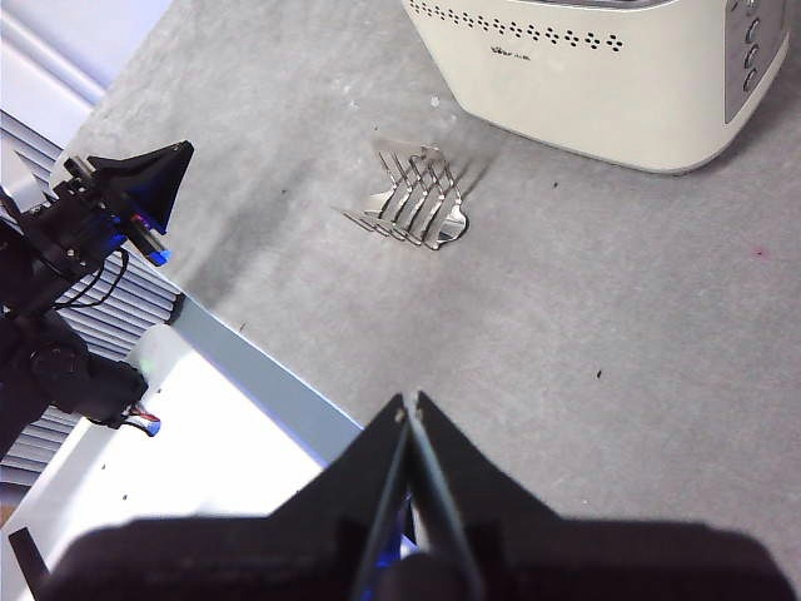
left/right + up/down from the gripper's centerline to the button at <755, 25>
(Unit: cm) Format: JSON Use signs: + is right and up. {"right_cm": 19.7, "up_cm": 10.1}
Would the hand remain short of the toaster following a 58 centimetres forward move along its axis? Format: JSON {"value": false}
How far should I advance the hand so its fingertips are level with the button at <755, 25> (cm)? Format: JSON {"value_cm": 25.3}
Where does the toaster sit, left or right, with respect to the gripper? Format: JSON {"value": "right"}
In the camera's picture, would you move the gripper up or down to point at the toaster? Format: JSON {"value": "up"}
